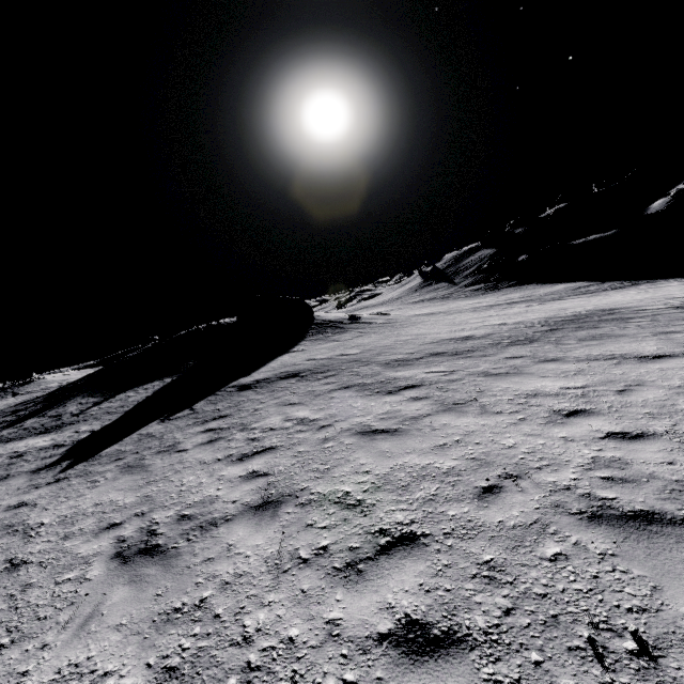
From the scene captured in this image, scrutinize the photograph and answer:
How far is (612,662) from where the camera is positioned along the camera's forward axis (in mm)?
2242

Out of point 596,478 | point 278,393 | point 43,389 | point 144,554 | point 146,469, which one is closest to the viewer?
point 596,478

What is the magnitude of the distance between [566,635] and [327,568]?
212 cm

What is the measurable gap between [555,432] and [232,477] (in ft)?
18.1

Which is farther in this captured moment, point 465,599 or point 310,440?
point 310,440

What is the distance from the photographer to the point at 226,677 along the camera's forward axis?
107 inches

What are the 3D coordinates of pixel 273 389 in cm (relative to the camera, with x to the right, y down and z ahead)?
(-257, 177, 1276)

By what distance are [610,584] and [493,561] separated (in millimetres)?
877

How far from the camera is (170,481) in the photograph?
22.2 feet

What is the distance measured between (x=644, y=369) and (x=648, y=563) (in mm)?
6127

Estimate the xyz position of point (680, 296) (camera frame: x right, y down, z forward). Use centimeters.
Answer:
(1762, -237, 1781)

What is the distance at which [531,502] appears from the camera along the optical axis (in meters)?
3.83

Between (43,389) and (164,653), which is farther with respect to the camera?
(43,389)

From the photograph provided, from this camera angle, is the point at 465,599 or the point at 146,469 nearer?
the point at 465,599

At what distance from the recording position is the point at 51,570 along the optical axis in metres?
4.76

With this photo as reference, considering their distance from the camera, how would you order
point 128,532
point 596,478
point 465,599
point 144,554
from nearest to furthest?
point 465,599 → point 596,478 → point 144,554 → point 128,532

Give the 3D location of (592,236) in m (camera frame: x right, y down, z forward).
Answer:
(32.88, -13.81, 44.88)

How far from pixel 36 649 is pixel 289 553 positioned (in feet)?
8.54

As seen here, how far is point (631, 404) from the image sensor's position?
5738 millimetres

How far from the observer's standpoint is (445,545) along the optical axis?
351 cm

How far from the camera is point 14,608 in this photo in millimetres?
4148

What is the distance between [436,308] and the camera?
127 ft

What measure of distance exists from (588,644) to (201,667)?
2.98 m
